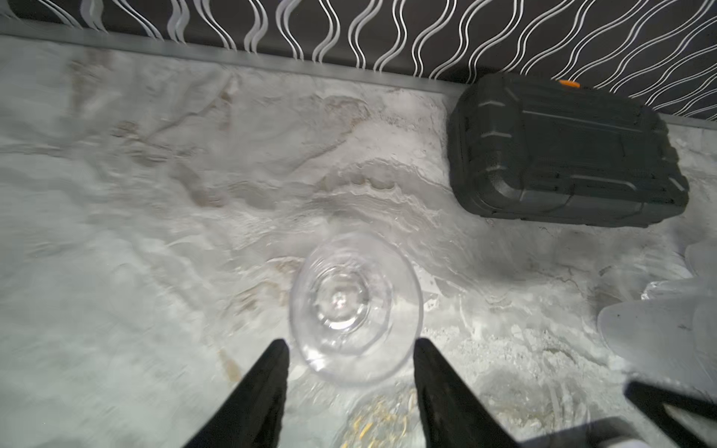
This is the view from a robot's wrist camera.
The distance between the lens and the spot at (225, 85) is 27.0 cm.
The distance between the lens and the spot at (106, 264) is 20.7 cm.
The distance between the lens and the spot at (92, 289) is 20.1 cm.
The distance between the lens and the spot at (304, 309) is 22.4 cm.
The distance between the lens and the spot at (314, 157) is 26.8 cm.
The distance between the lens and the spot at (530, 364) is 25.3 cm.
